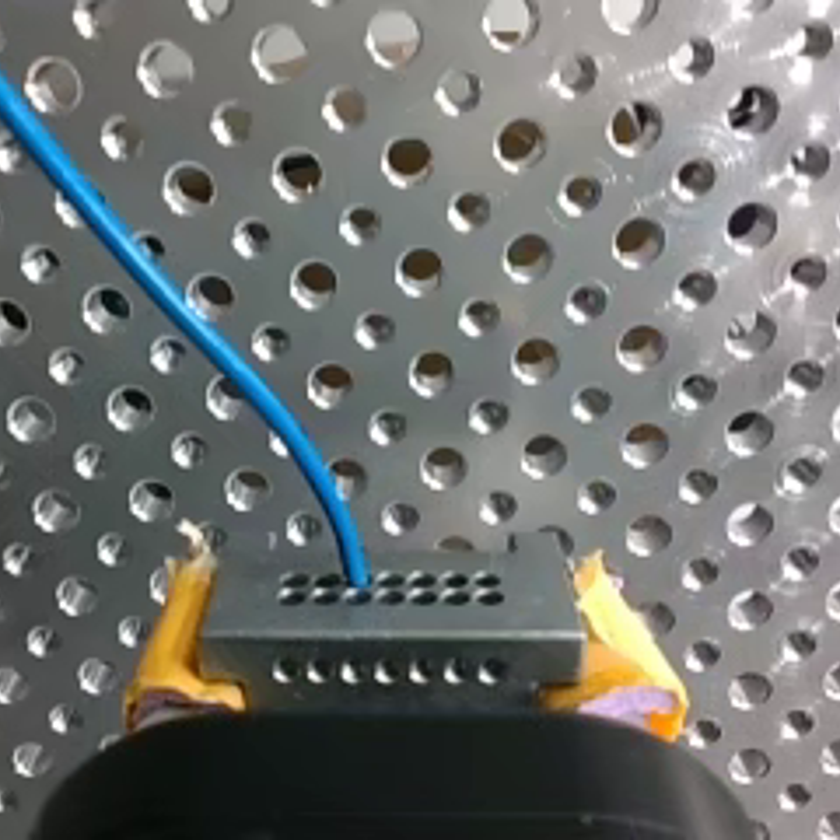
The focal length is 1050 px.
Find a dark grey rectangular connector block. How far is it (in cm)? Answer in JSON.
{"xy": [460, 635], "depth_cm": 11.3}
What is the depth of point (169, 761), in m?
0.079
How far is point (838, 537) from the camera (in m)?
0.216
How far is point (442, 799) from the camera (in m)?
0.076
